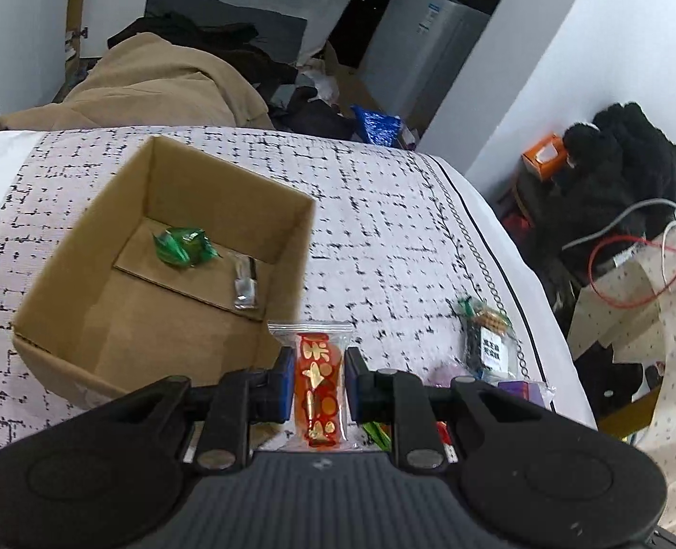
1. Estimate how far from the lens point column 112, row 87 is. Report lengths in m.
0.511 metres
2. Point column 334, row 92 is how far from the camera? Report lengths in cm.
158.6 centimetres
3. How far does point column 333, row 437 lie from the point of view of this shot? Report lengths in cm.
12.4 centimetres
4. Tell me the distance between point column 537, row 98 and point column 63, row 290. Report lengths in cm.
102.4 centimetres
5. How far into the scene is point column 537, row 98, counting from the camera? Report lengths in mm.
744 millimetres
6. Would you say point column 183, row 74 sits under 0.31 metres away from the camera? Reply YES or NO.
NO
